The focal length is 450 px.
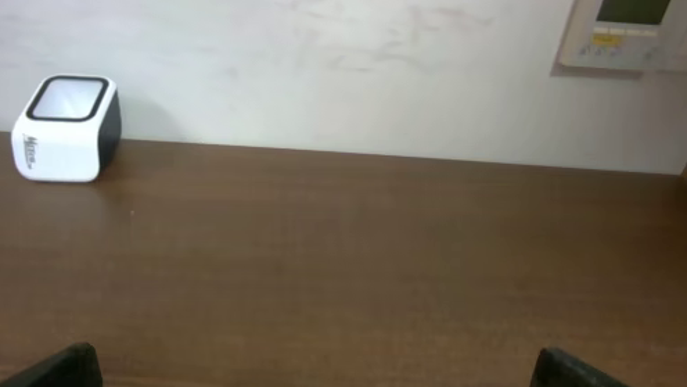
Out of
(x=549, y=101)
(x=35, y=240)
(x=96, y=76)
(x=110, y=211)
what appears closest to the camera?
(x=35, y=240)

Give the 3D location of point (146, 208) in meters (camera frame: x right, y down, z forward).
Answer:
(-0.205, 0.016, 0.454)

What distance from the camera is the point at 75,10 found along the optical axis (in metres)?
0.53

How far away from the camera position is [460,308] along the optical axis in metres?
0.37

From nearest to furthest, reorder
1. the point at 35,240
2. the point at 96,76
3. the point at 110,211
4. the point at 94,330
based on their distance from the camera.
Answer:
the point at 94,330
the point at 35,240
the point at 110,211
the point at 96,76

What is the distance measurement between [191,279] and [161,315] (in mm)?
45

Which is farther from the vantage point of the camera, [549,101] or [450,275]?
[549,101]

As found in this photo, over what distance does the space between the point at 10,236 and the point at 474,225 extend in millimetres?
458

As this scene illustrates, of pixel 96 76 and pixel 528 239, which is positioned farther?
pixel 96 76

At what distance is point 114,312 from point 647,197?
0.64 m

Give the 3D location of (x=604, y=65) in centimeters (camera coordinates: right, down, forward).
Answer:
(34.4, -16.8, 61.6)

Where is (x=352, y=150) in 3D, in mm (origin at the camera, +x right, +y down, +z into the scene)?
(12, -61, 647)

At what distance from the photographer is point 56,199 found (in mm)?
451

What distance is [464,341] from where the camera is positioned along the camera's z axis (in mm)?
338

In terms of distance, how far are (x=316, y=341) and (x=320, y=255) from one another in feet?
0.35

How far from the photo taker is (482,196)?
0.56 metres

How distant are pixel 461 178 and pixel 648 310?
0.26 meters

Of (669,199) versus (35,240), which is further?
(669,199)

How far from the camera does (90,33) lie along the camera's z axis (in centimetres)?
54.3

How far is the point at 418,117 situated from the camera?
0.63 m

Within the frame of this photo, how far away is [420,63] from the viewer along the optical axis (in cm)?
59.6

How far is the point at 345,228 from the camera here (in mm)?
462

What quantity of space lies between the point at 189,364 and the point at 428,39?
47.5cm
